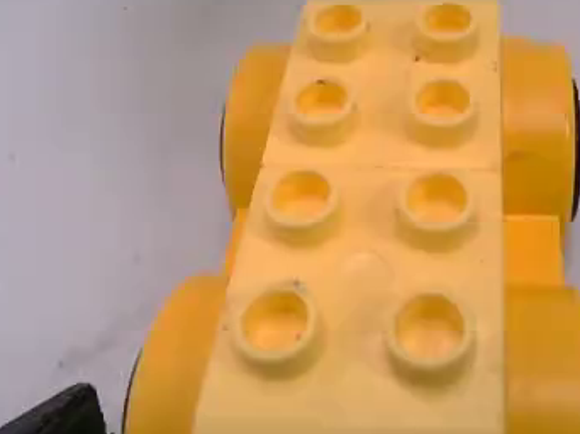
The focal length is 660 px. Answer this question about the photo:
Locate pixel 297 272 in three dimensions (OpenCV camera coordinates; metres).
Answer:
(0.001, 0.006, 0.078)

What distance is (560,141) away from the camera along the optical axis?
3.71 inches

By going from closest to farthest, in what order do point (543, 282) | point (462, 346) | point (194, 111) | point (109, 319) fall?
point (462, 346) → point (543, 282) → point (109, 319) → point (194, 111)

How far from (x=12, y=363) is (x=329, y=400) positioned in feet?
0.257

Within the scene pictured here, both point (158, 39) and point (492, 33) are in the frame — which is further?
point (158, 39)

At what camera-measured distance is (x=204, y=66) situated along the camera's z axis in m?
0.162

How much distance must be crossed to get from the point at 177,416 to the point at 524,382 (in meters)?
0.039

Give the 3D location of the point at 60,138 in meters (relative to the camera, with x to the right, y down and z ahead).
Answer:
(-0.050, -0.018, 0.157)

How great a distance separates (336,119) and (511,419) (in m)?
0.042

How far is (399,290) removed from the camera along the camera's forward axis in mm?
74

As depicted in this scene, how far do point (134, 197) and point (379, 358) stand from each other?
86 millimetres

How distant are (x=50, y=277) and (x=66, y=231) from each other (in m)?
0.010

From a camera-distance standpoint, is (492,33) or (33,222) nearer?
(492,33)

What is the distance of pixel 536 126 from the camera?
9.5 cm

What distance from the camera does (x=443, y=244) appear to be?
75 millimetres

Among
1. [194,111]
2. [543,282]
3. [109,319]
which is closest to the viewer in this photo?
[543,282]

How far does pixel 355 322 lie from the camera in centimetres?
7.2

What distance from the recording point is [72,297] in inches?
5.19

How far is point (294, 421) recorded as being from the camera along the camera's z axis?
67 millimetres

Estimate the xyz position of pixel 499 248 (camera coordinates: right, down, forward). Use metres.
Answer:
(0.024, 0.004, 0.074)

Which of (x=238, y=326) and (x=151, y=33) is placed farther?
(x=151, y=33)

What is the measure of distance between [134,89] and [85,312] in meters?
0.058

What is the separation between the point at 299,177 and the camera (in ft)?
0.277
